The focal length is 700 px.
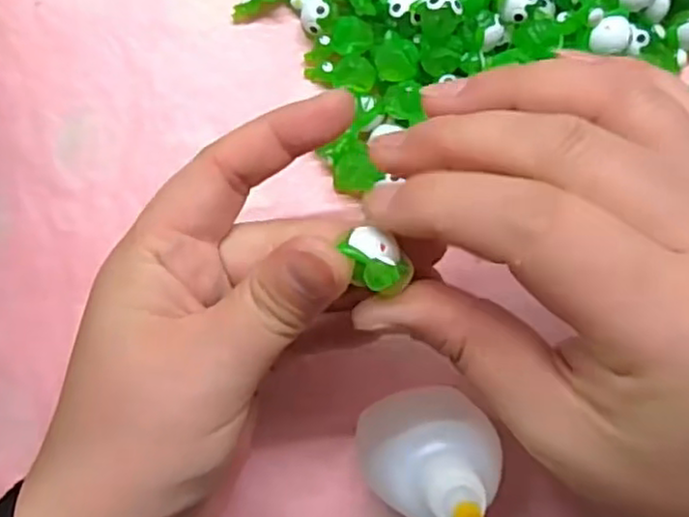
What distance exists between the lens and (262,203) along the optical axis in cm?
26.8

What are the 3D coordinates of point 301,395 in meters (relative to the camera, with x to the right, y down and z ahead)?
(-0.017, 0.050, 0.265)

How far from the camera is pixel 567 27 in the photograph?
256 millimetres

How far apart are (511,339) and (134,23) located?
7.40 inches

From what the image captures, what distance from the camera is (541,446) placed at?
0.185 meters

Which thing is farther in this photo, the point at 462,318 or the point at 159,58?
the point at 159,58

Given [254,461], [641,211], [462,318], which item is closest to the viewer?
[641,211]

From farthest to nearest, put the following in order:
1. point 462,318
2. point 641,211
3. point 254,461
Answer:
point 254,461 > point 462,318 > point 641,211

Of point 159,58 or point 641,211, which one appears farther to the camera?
point 159,58

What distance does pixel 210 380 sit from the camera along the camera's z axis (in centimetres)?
18.7

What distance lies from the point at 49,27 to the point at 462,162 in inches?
7.30

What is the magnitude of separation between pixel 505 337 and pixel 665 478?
1.77 inches

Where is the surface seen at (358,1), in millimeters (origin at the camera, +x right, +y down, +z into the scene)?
(5, -97, 258)

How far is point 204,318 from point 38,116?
0.132 metres

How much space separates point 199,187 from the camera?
0.679ft

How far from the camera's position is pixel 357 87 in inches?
10.31

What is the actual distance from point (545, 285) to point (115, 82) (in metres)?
0.190

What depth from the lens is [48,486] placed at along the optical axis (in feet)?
0.639

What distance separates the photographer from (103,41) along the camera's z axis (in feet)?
0.873

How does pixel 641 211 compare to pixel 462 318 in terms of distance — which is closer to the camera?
pixel 641 211

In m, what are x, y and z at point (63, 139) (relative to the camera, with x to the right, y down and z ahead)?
(-0.112, -0.047, 0.266)

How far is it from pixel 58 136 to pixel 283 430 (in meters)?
0.144

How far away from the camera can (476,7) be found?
24.8 cm
